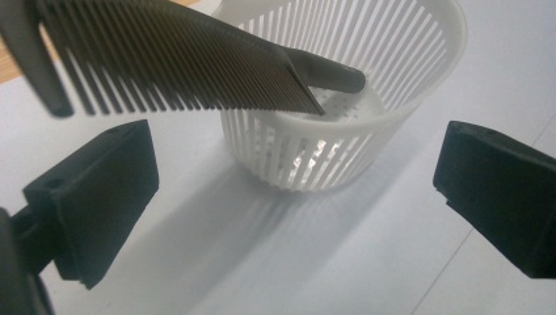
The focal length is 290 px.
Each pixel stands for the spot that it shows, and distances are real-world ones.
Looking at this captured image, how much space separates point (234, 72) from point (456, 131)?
74 mm

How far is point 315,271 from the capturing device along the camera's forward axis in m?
0.171

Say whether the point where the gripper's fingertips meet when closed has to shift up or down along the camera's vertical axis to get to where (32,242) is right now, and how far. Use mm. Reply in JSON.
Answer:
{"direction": "down", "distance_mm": 20}

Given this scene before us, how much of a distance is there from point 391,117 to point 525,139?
20.4 cm

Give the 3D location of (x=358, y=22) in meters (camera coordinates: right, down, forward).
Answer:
(0.057, -0.096, 0.201)

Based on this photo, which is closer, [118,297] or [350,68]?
[118,297]

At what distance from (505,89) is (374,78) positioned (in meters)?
0.142

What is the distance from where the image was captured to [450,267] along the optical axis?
180mm

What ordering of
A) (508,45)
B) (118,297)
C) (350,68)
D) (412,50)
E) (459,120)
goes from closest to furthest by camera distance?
(118,297) < (412,50) < (350,68) < (459,120) < (508,45)

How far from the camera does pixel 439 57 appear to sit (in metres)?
0.150

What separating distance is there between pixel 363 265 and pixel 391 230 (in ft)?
0.103

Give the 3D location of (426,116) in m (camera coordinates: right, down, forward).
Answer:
(0.124, -0.035, 0.236)

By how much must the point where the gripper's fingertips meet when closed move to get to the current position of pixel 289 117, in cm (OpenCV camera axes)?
(-0.1, -1.1, 0.1)

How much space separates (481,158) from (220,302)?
5.69 inches

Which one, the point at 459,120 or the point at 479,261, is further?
the point at 459,120

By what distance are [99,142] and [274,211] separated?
0.418 feet

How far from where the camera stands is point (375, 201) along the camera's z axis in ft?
0.643

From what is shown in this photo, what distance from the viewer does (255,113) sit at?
0.381 feet

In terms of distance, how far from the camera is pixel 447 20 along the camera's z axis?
0.152 m

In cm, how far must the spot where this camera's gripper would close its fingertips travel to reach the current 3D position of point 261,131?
2.3

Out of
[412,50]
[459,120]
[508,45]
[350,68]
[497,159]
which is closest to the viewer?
[497,159]

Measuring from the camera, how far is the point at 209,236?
0.173m

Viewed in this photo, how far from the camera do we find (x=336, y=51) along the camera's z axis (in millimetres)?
226

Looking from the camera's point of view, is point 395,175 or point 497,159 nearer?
point 497,159

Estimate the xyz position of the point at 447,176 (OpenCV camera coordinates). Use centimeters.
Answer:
(5.0, 0.6, 8.4)

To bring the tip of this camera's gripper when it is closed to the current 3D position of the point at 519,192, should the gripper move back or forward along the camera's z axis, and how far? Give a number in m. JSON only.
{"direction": "back", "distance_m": 0.042}

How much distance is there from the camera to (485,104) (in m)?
0.250
